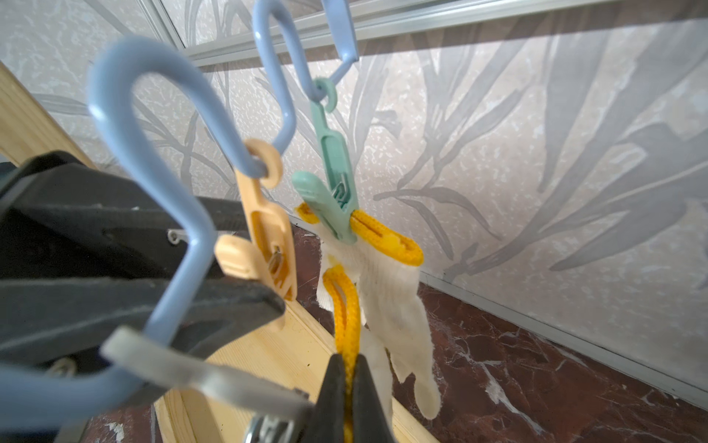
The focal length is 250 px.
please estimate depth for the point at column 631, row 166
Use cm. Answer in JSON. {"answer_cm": 22.7}
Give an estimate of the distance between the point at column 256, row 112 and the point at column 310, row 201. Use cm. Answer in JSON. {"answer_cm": 51.1}
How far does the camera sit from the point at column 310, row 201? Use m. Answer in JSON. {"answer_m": 0.101}
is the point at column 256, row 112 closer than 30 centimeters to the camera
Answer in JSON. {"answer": false}
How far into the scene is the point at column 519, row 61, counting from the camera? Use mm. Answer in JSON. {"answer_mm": 230}
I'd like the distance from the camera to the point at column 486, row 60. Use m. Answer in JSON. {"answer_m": 0.245}
